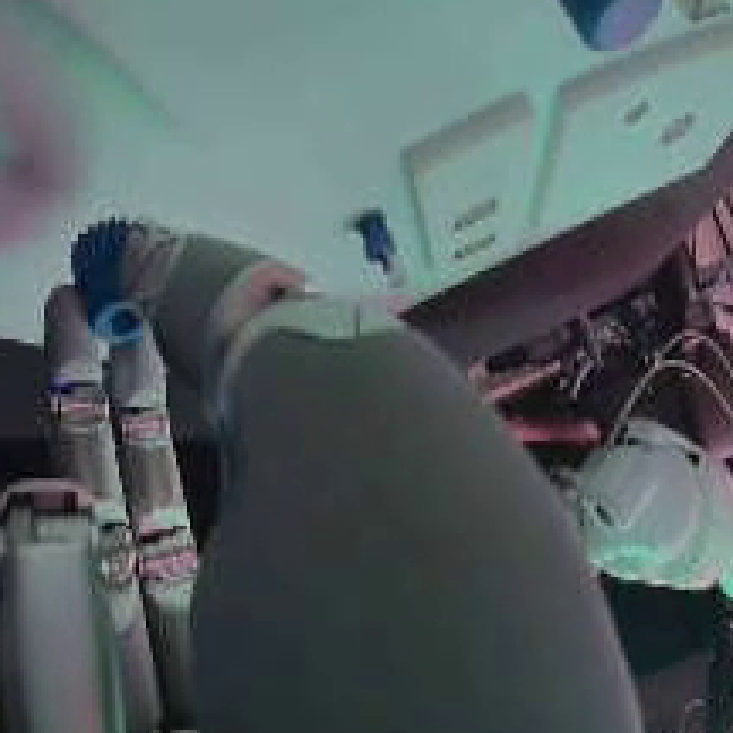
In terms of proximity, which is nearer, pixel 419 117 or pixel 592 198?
pixel 419 117

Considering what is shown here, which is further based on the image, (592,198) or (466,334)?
(466,334)

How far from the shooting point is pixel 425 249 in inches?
10.13

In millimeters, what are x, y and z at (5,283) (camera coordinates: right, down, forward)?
(-120, -28, 122)

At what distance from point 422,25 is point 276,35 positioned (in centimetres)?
4.1

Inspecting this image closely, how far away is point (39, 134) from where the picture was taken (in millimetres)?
88

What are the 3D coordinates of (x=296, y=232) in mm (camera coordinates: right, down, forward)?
(-28, -46, 189)

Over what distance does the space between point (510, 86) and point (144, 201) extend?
13.1 cm

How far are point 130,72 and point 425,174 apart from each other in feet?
0.380

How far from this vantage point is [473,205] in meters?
0.212

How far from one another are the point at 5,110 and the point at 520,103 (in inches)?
6.55

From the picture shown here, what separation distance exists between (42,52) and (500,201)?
198 millimetres

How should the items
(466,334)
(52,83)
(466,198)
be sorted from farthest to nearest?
(466,334), (466,198), (52,83)

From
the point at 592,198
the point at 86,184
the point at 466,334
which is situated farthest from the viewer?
the point at 466,334

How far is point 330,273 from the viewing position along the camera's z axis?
23.6 centimetres

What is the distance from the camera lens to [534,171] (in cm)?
21.4

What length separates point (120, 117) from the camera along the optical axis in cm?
9.9

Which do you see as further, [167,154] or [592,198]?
[592,198]

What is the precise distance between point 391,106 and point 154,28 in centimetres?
8.2

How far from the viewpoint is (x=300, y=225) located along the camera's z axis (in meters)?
0.186

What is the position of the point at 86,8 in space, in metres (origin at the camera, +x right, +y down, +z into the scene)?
(-0.047, -0.057, 0.066)

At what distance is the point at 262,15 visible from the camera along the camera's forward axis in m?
0.090

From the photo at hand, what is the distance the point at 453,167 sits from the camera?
0.178 metres
